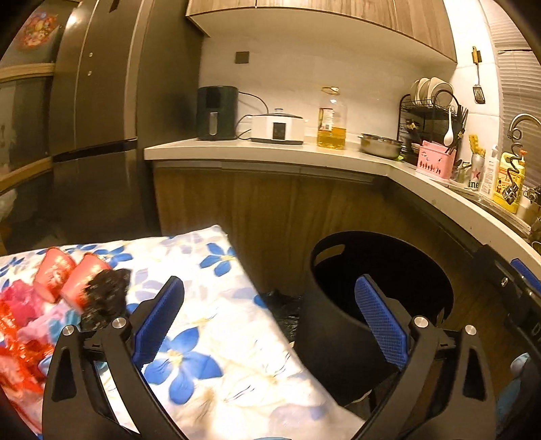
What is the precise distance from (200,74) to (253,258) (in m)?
1.174

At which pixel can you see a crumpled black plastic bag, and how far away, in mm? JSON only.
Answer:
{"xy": [107, 298], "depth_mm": 156}

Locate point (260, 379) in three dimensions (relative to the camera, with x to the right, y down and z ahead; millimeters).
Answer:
(-10, 172, 179)

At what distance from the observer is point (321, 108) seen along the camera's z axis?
948 millimetres

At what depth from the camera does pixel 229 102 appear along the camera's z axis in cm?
96.3

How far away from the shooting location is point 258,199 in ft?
2.627

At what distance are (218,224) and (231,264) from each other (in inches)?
20.02

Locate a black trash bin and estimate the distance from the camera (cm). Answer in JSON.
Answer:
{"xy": [338, 333], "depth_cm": 18.9}

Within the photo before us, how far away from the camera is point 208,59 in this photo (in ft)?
3.302

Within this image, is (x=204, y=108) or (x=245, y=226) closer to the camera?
(x=245, y=226)

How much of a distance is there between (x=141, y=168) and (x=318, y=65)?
113.9 centimetres

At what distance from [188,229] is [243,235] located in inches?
10.06

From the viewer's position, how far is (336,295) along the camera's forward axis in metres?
0.370

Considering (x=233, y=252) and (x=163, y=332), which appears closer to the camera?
(x=163, y=332)

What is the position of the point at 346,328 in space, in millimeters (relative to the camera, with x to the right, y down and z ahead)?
(76, 105, 178)

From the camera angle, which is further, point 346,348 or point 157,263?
point 157,263

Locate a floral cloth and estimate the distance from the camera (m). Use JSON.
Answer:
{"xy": [216, 298], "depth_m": 0.292}

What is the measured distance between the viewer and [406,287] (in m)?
0.306

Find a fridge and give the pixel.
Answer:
[95,128]

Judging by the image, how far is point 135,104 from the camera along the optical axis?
1.947 feet

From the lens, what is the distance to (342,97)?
1067mm
